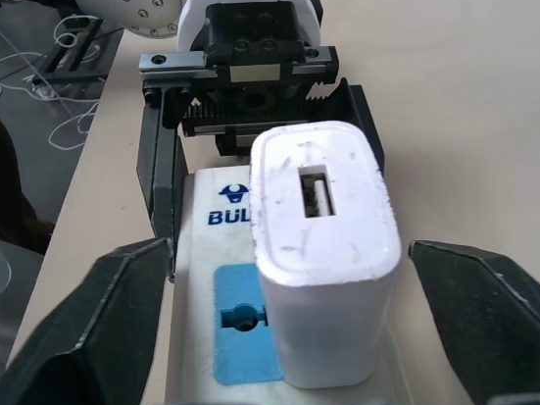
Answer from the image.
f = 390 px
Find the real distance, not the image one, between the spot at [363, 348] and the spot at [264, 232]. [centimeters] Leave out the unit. 3.5
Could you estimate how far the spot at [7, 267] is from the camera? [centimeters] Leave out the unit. 32.5
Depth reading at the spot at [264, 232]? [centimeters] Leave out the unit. 7.7
